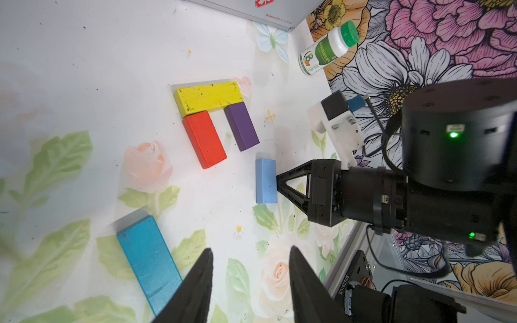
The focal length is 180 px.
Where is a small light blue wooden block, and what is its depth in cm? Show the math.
Position in the image: (266, 180)
Edges: (255, 181), (276, 181)
Span in pixels = 276 - 255 = 21 px
Physical span: about 3.2 cm
Distance from the camera = focal length * physical span / span in pixels = 180 * 3.2 / 21 = 27.4 cm
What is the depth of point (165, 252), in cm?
17.2
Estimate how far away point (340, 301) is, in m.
0.32
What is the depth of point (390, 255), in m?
0.51
